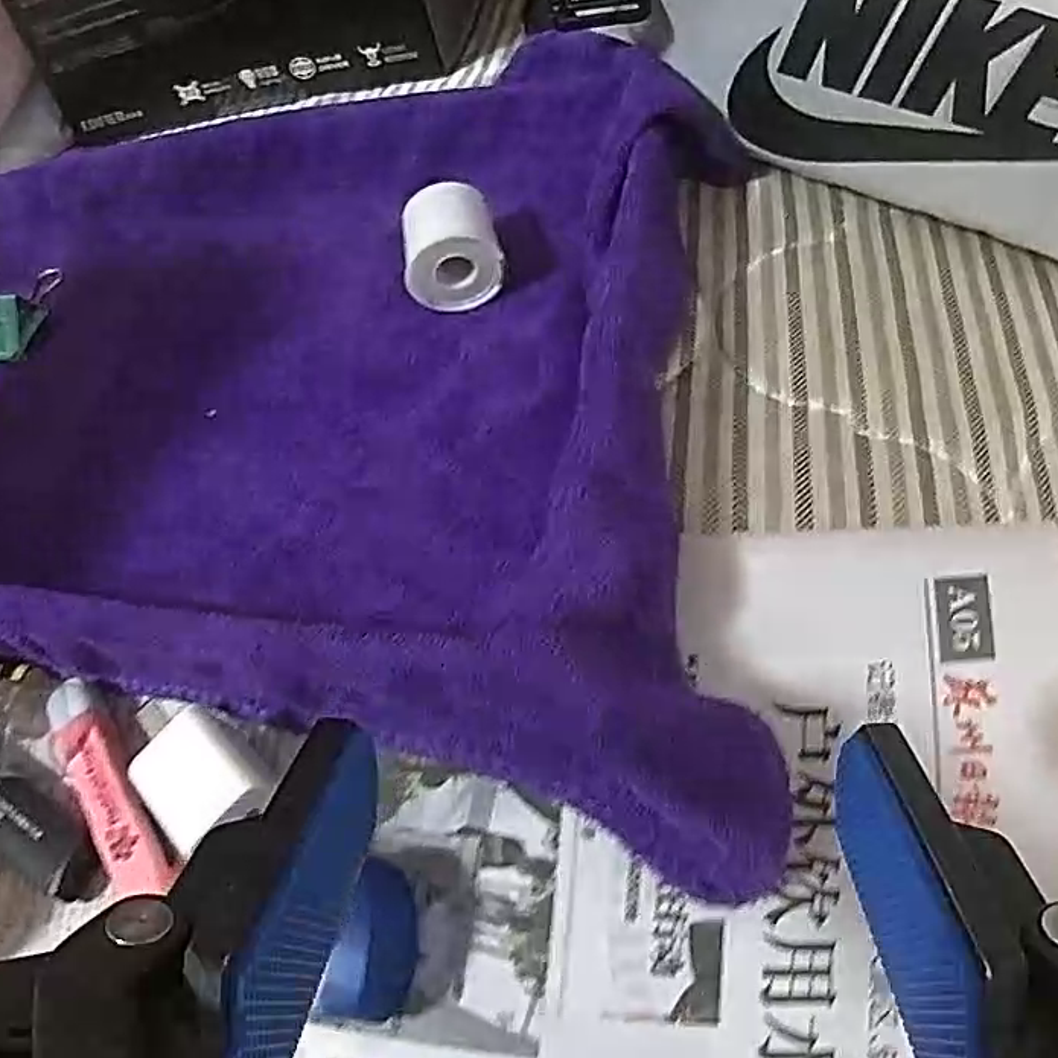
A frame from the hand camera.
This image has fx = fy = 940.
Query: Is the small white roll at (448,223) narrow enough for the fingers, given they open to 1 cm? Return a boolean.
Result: false
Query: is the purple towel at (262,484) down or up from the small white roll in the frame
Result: down
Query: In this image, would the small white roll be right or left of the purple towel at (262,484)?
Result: right
